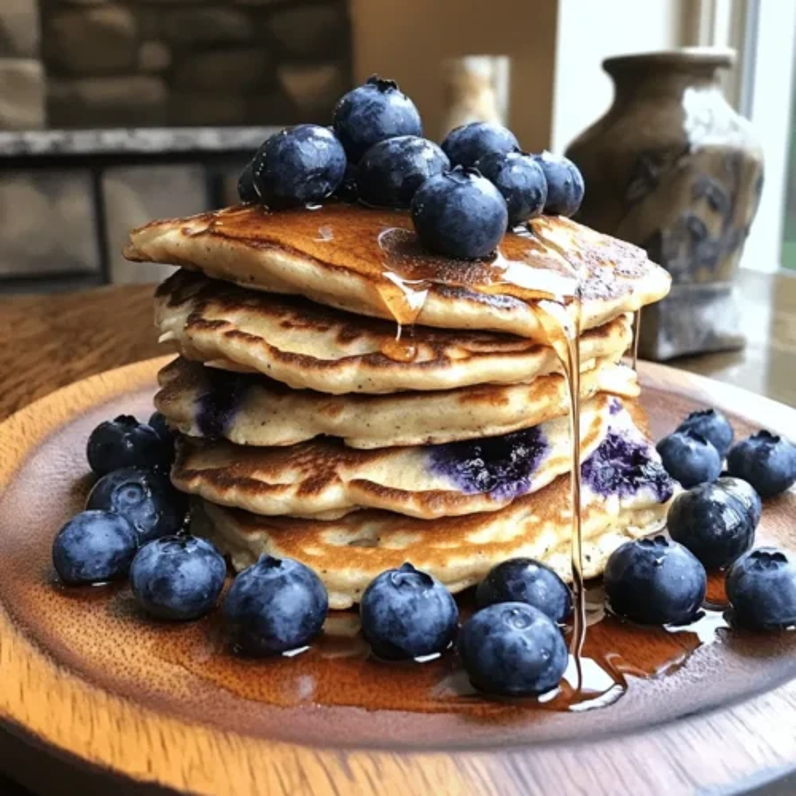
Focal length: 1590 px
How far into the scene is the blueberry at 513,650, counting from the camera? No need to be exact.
25 centimetres

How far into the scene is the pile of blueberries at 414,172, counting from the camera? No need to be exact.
30 centimetres

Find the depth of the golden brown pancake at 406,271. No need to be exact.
28 centimetres

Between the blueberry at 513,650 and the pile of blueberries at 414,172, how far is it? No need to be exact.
10 centimetres

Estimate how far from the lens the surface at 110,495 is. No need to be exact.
31 centimetres

